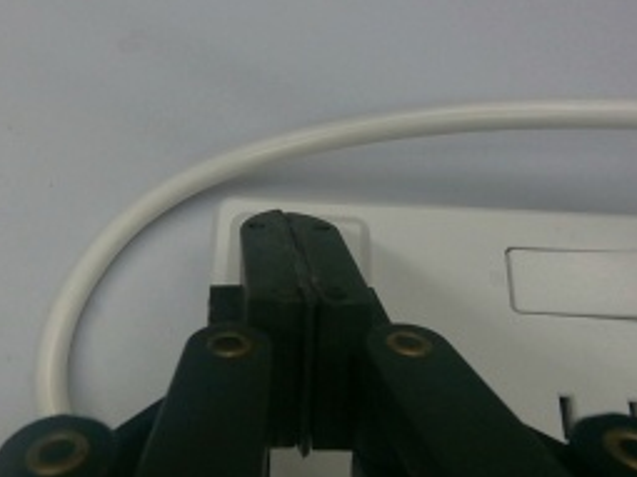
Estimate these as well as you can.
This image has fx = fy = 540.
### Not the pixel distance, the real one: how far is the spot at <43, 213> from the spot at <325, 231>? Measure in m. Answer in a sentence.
The vector from the spot at <43, 213> to the spot at <325, 231> has a length of 0.086 metres.

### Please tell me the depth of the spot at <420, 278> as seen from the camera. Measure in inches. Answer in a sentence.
The spot at <420, 278> lies at roughly 4.6 inches from the camera.

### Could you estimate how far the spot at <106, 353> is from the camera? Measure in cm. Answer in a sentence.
The camera sees the spot at <106, 353> at a depth of 12.8 centimetres.

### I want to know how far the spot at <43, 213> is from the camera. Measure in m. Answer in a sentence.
The z-distance from the camera to the spot at <43, 213> is 0.138 metres.

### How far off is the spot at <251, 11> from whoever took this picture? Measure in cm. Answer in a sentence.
The estimated depth of the spot at <251, 11> from the camera is 16.7 centimetres.

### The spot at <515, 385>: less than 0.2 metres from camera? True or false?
True

